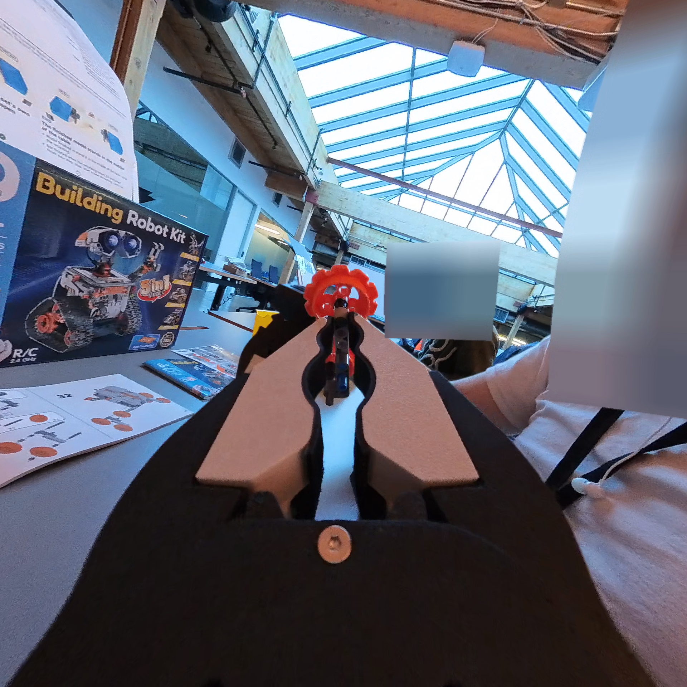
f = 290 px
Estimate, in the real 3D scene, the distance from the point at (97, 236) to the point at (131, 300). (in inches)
4.1in.
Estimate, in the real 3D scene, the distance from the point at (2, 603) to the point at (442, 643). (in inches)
9.0in.
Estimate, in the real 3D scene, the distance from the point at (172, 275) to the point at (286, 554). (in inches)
21.0in.
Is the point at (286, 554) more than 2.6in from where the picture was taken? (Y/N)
N.
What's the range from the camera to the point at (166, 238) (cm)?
44.2cm.
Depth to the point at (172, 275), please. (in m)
0.481m.
